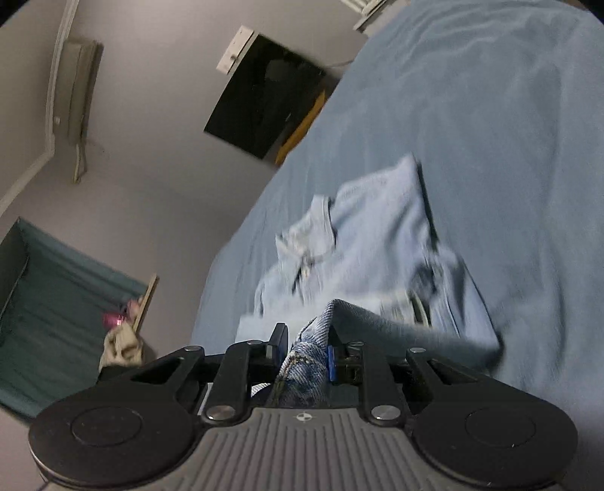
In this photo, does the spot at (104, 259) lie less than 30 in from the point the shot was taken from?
No.
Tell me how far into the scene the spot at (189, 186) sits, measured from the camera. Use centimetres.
It's about 229.6 cm away.
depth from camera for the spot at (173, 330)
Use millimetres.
The camera is 2173 mm from the spot at (173, 330).
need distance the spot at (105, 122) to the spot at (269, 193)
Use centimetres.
Somewhere around 197.0 cm.
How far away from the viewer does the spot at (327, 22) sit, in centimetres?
I'd say 125.1 cm.
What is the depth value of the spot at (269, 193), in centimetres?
109.4 cm or so.
